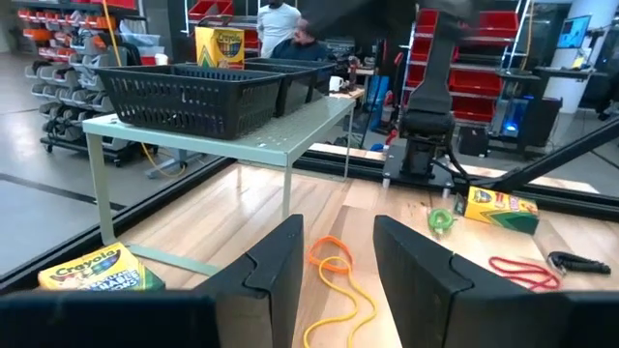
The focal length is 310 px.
Could you tell me the width of the yellow-and-green crayon box near x=220, y=42 (inches)?
2.3
Which one's nearer, the yellow-and-green crayon box near x=220, y=42 or the black basket near x=196, y=101?
black basket
